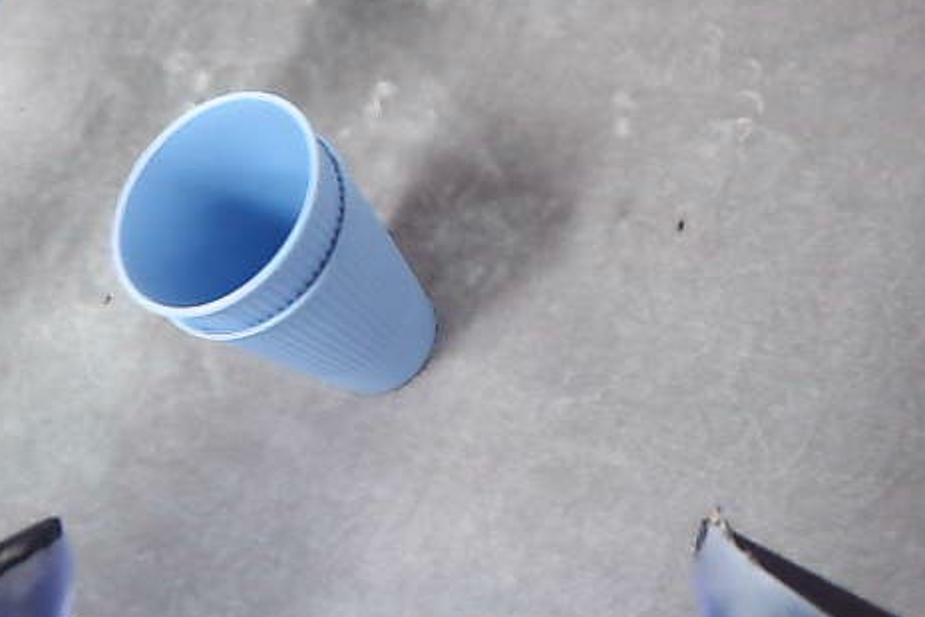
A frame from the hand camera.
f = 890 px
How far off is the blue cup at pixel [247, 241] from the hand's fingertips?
About 24.4 cm
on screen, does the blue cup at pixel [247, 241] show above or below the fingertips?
Above
